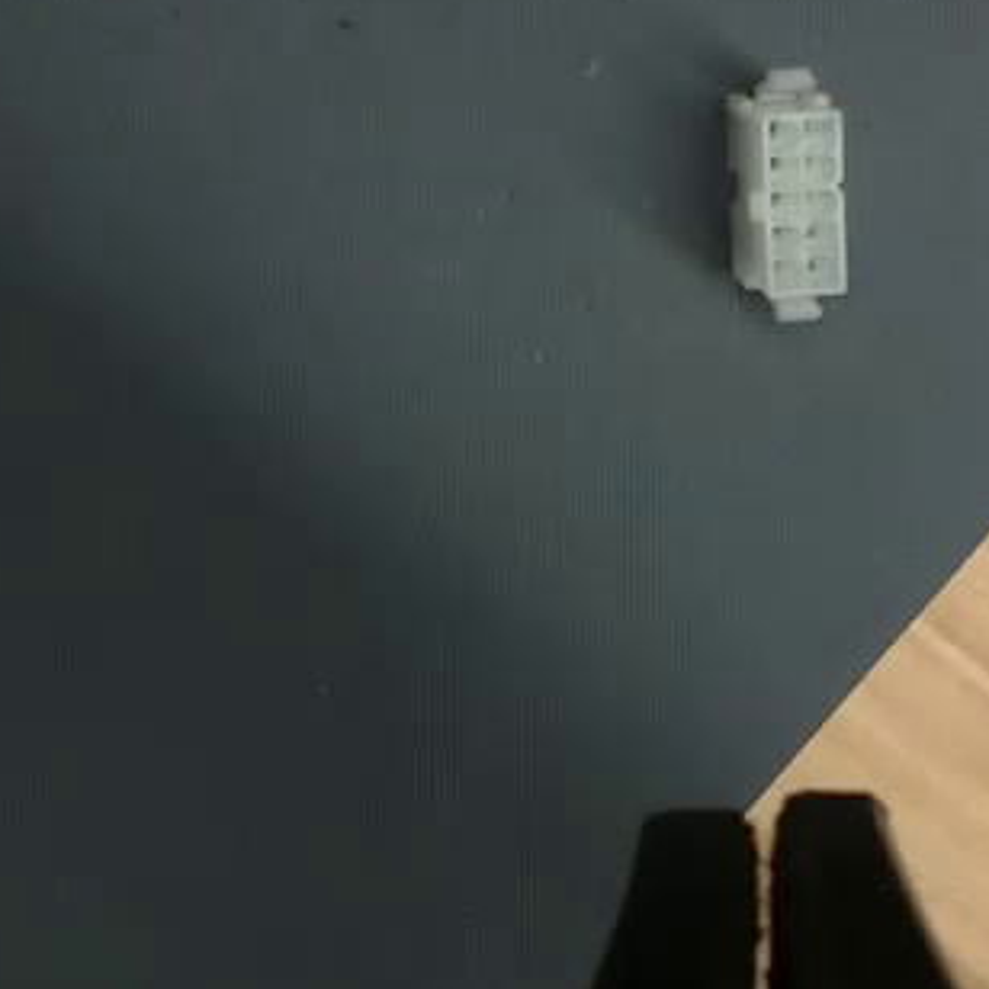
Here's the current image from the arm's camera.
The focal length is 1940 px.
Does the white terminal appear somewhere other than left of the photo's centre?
yes
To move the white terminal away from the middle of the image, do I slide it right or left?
right
